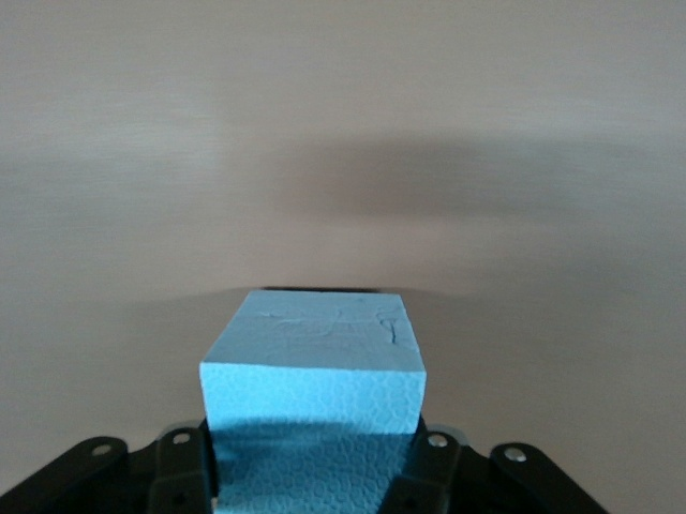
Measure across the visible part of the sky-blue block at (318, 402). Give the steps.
True size ≈ 5.7 cm
Edge pixels: (205, 400), (421, 404)
Size in the image = √((421 − 205)² + (404 − 400)²) = 216 px
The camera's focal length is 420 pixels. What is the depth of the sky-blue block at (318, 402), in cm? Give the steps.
Distance = focal length × true size / size in the image = 420 × 5.7 / 216 = 11.1 cm
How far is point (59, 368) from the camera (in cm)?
17.0
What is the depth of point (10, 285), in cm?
16.2
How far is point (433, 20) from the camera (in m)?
0.148
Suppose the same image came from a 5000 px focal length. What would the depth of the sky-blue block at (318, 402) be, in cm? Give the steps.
Distance = focal length × true size / size in the image = 5000 × 5.7 / 216 = 131.9 cm
